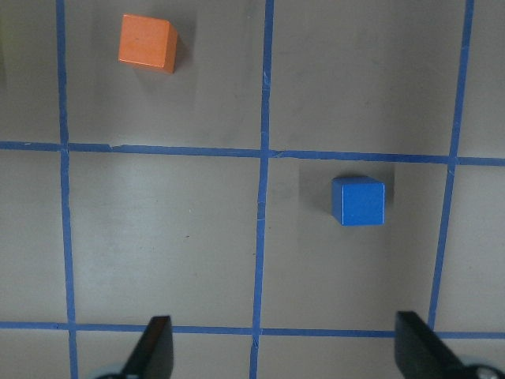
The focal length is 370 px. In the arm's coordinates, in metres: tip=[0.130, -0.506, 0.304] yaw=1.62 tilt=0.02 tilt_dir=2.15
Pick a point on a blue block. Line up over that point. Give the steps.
Blue block: pixel (357, 200)
Spot straight below the gripper: (259, 211)
Offset right in the image ≈ 0.110 m
Offset up in the image ≈ 0.019 m
Image right, in the arm's axes = (cos(yaw), sin(yaw)) = (cos(1.62), sin(1.62)) = (-0.049, 0.999)
Image up, in the arm's axes = (-sin(yaw), cos(yaw)) = (-0.999, -0.049)
Move = offset right × image right + offset up × image up = 0.110 × (-0.049, 0.999) + 0.019 × (-0.999, -0.049) = (-0.024, 0.109) m
Target = tip + move = (0.130, -0.506) + (-0.024, 0.109) = (0.106, -0.397) m
Distance to move = √((-0.024)² + 0.109²) = 0.112 m
Lined up already (within 0.02 m)? 0.112 ≥ 0.02, so no
